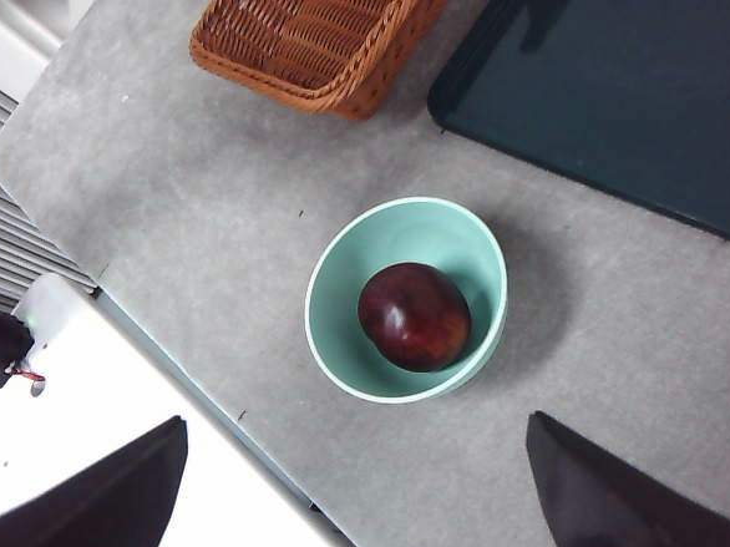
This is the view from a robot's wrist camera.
(1) How much farther forward along the tool axis is the bowl at (x=354, y=256) than the fingertips? Report lengths in millimeters. Leave out the unit.
Solution: 238
(2) Is the separation between the plum at (x=414, y=315) and the tool tip below 90 mm?
Solution: no
